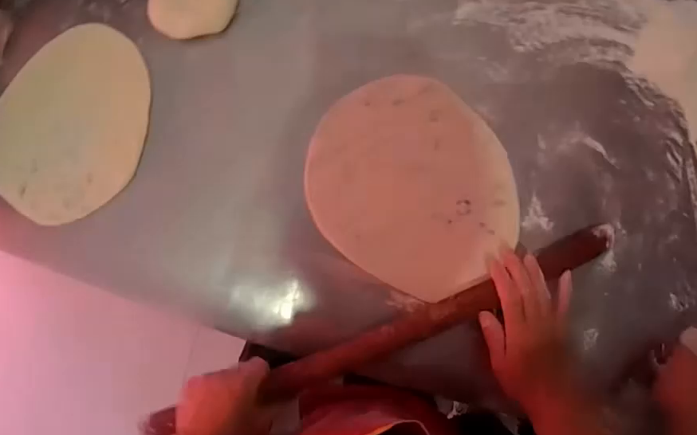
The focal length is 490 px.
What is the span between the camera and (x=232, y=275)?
501 mm

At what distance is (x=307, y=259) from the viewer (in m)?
0.506

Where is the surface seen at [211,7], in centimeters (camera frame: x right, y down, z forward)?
(-14.2, -23.2, 48.4)

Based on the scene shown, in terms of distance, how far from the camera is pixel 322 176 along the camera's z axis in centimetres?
50.3

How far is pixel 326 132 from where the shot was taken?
50.5cm

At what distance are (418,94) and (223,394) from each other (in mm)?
364

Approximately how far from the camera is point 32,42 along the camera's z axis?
1.581 ft

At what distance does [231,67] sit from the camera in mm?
505

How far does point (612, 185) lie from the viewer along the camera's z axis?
542 mm

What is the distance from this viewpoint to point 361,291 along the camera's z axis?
51.0cm

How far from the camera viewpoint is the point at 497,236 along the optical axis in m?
0.520

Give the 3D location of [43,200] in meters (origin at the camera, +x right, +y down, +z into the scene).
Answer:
(-0.338, -0.026, 0.471)

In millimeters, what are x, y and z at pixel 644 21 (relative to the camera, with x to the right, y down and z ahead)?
(422, -282, 559)
